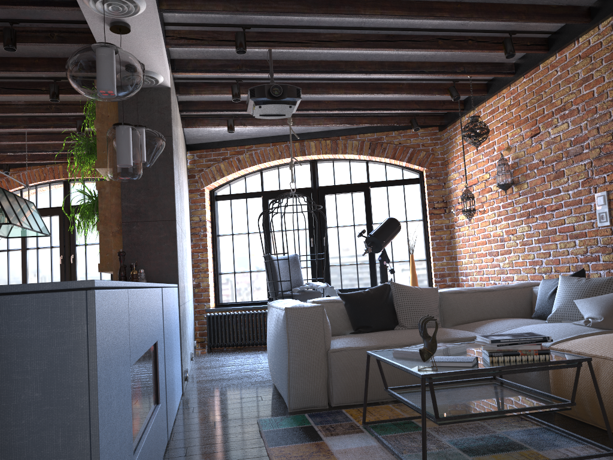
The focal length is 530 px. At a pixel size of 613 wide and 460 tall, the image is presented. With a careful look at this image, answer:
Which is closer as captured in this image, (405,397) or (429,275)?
(405,397)

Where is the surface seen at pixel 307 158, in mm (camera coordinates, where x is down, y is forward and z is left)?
(-996, 7051, -12)

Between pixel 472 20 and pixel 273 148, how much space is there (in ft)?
11.6

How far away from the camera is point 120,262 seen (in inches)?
154

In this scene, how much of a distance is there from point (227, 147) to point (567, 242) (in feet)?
14.3

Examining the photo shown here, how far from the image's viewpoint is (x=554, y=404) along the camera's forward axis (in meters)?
2.23

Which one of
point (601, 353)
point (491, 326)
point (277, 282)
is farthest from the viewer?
point (277, 282)

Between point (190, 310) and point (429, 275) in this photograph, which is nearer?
point (190, 310)

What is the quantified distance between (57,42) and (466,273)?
4768mm

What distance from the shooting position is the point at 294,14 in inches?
142

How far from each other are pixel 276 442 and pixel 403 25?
10.4 feet

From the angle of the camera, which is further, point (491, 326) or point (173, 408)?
point (491, 326)

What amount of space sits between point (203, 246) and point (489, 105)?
12.8 ft

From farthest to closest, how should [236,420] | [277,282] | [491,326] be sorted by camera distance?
[277,282], [491,326], [236,420]

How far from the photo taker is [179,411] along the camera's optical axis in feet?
11.6

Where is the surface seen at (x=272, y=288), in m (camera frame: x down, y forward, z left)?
(0.56, 5.35, 0.35)

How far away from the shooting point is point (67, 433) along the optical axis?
46.3 inches

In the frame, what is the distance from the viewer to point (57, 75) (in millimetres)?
4647

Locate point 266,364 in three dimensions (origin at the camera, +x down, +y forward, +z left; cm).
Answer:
(131, 530, 40)

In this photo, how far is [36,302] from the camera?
119 cm

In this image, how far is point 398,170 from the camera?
44.5m

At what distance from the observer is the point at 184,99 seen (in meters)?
5.44

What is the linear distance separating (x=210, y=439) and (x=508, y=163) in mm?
3948
